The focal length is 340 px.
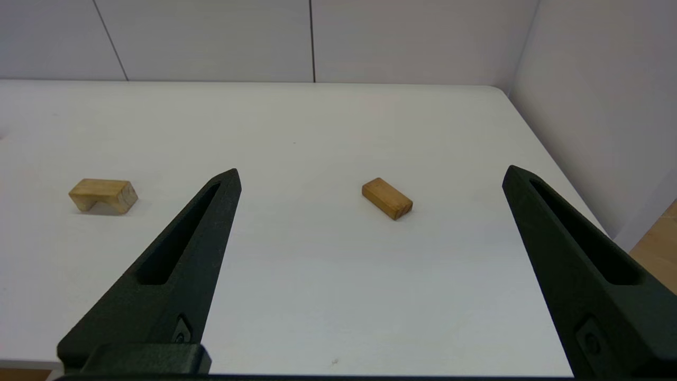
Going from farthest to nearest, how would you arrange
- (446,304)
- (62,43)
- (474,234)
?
(62,43) > (474,234) > (446,304)

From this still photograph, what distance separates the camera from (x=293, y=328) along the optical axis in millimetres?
287

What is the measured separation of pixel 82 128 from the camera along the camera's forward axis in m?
0.561

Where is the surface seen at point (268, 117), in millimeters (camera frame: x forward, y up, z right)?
(585, 128, -121)

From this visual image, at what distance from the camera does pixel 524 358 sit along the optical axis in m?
0.266

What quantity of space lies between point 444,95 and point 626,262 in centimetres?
61.7

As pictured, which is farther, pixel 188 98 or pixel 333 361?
pixel 188 98

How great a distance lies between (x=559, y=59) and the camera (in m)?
0.508

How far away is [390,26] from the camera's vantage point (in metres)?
0.599

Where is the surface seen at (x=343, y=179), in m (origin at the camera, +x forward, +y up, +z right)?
(0.448, 0.016, 0.006)

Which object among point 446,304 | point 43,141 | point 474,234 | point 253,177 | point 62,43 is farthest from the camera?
point 62,43

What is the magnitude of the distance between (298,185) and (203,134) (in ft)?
0.691

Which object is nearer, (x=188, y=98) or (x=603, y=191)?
(x=603, y=191)

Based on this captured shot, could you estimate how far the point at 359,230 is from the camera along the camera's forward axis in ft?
1.233

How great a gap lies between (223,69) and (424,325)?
0.589 metres

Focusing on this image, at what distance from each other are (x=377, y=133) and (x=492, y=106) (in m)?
0.237

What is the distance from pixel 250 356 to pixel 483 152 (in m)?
0.406

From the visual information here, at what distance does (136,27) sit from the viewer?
61.4 centimetres

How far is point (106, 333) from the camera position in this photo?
6.4cm

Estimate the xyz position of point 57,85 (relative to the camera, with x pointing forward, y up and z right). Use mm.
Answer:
(700, 218, -581)

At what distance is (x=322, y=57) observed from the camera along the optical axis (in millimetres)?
638

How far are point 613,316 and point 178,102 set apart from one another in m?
0.692

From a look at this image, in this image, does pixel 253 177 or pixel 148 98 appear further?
pixel 148 98
